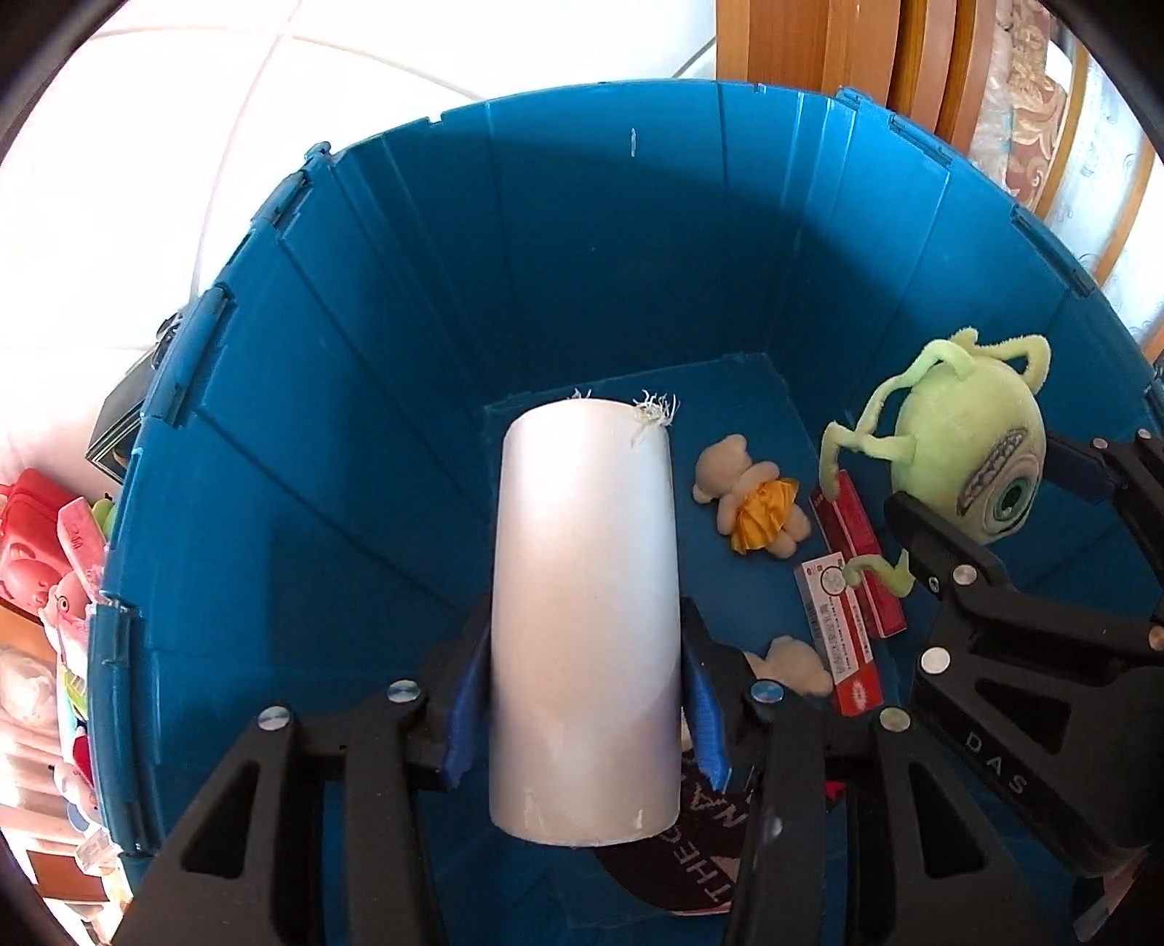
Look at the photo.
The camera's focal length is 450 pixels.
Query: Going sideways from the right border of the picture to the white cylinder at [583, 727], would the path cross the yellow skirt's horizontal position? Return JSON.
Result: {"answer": "yes"}
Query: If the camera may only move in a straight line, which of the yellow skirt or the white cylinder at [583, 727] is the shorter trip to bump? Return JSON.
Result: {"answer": "the white cylinder"}
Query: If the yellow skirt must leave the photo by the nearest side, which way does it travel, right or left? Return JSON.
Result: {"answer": "right"}
